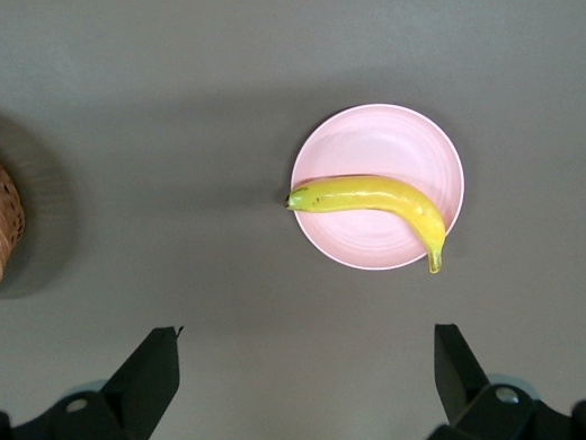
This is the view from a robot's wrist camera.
(1) how far left or right do the fingers have to go to be in line with the banana
Solution: right 0.038m
(2) what's the forward distance to the banana from the fingertips along the approach axis
Solution: 0.320m
(3) How far left or right, up or down, and forward or back must the fingertips move to reach the pink plate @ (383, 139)?
Solution: right 0.070m; up 0.060m; forward 0.350m
(4) In the picture from the camera on the wrist, what's the up/down difference between the banana and the gripper's direction line?
Solution: up 0.003m
